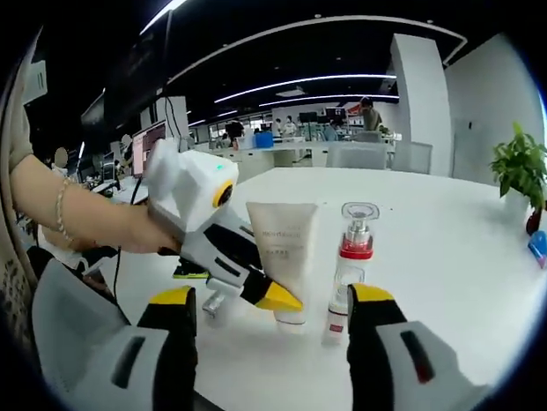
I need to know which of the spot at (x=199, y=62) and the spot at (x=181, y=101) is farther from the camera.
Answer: spot at (x=181, y=101)
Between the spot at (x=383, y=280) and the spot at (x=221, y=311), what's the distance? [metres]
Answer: 0.28
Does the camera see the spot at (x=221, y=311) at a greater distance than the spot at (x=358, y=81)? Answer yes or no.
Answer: no
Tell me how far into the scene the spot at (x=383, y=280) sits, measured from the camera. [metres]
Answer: 0.26
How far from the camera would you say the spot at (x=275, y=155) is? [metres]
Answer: 3.12
